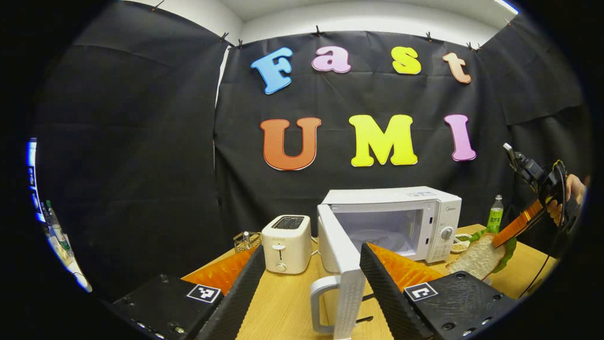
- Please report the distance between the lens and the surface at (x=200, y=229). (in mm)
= 852
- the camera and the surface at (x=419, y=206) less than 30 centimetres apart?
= No.
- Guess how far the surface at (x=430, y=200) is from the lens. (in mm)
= 409
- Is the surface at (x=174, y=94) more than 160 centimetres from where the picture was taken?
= No.
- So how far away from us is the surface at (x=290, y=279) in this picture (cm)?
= 44.7
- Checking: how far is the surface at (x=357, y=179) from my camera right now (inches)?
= 33.8
